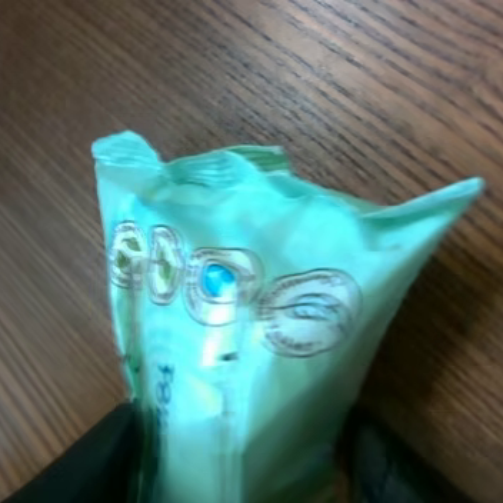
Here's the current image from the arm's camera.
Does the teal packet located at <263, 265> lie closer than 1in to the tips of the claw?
no
